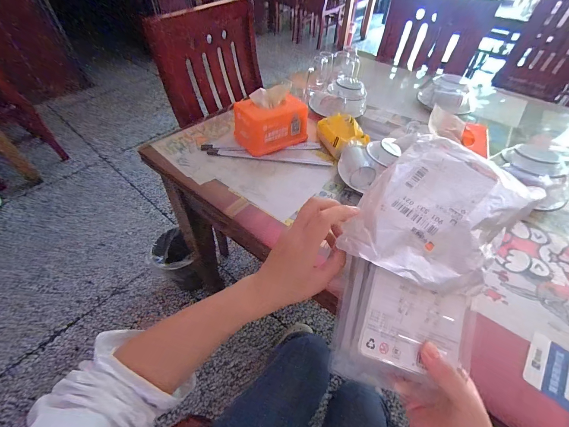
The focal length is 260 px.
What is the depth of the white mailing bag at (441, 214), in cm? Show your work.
Opposite edges: (372, 182), (495, 251)
True size ≈ 15.8 cm
Size in the image = sqrt((495 - 372)^2 + (251 - 182)^2) = 141 px
Distance from the camera = focal length * true size / size in the image = 260 * 15.8 / 141 = 29.1 cm
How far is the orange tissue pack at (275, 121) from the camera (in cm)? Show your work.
Opposite edges: (234, 123), (307, 123)
True size ≈ 17.5 cm
Size in the image = 307 - 234 = 73 px
Distance from the camera = focal length * true size / size in the image = 260 * 17.5 / 73 = 62.3 cm
